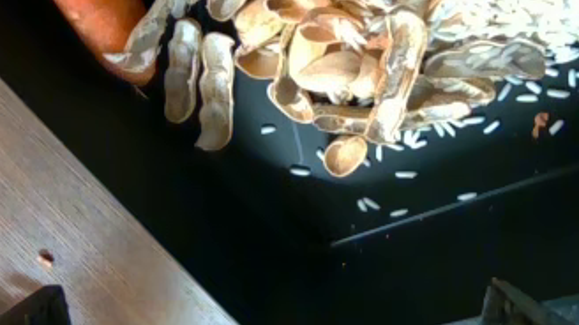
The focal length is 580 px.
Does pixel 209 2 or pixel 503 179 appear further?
pixel 503 179

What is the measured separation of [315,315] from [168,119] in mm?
88

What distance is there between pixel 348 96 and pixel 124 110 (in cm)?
7.2

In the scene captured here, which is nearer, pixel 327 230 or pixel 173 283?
pixel 327 230

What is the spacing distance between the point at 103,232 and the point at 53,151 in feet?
0.147

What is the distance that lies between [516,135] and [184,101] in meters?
0.108

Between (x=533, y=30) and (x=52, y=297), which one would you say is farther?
(x=533, y=30)

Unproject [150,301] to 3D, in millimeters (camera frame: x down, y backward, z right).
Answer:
(65, -276, -66)

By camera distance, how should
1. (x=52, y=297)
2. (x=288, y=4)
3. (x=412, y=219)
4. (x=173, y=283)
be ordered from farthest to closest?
1. (x=173, y=283)
2. (x=412, y=219)
3. (x=288, y=4)
4. (x=52, y=297)

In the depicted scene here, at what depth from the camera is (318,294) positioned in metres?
0.220

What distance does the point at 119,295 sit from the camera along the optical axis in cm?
27.7

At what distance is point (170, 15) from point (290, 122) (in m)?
0.055

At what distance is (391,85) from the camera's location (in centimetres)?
15.8

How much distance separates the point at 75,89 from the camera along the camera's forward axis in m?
0.168

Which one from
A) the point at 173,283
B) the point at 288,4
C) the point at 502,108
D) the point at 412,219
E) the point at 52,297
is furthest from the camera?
the point at 173,283

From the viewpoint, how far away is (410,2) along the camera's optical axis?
146 millimetres

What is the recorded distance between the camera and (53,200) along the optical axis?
24.2 centimetres

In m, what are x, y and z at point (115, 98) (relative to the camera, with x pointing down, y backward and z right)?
(-0.021, -0.180, -0.055)

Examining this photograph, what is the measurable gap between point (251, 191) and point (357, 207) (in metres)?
0.040

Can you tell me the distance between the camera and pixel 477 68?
162 millimetres

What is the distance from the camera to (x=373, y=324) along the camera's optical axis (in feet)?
0.652

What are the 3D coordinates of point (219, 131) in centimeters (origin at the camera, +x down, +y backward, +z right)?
(-1.1, -19.5, -2.4)

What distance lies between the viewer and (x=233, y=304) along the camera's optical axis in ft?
0.658
